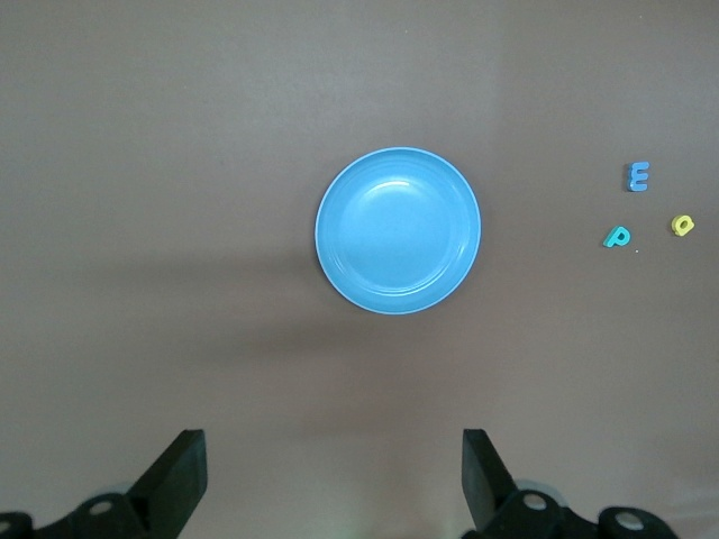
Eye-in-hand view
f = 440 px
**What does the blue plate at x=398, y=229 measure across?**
~19.6 centimetres.

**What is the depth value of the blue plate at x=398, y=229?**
~52.9 centimetres.

